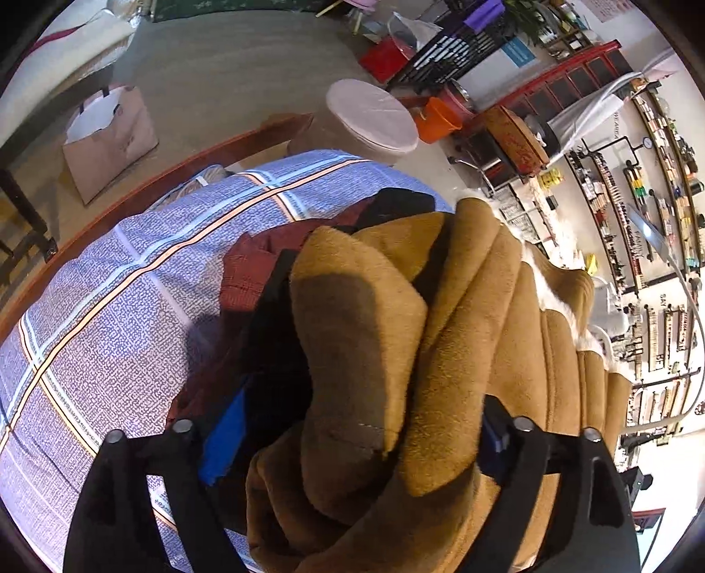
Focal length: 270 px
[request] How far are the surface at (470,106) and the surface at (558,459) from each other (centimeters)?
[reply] Around 219.4 centimeters, point to point.
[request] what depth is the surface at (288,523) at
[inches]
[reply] Maybe 2.7 inches.
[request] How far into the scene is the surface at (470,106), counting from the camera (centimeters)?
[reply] Depth: 148.2 centimeters.
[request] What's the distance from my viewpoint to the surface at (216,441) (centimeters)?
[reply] I'd say 6.6 centimeters.
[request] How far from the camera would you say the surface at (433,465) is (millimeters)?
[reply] It's 62 millimeters away.
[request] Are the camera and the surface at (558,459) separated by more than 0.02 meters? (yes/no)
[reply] Yes
